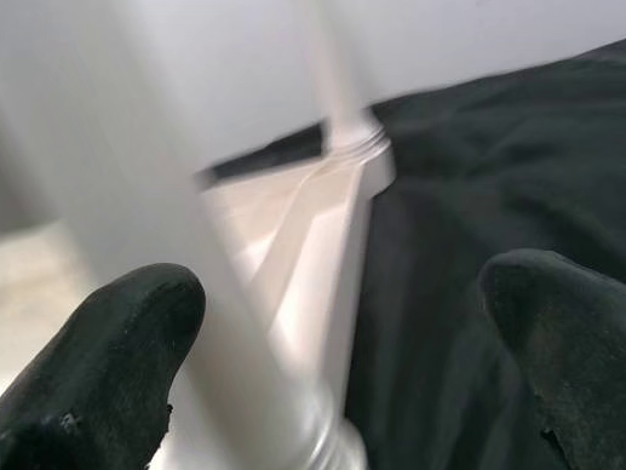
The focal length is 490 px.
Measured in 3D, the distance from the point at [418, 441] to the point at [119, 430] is 16.3 centimetres.
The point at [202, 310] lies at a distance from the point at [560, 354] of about 6.6 centimetres.
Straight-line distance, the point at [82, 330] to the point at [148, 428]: 1.9 centimetres.
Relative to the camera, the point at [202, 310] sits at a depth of 10.1 centimetres.
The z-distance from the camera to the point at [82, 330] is 7.0 centimetres.
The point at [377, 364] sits 24.5 centimetres from the camera.
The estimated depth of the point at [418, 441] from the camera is 20.1 centimetres.
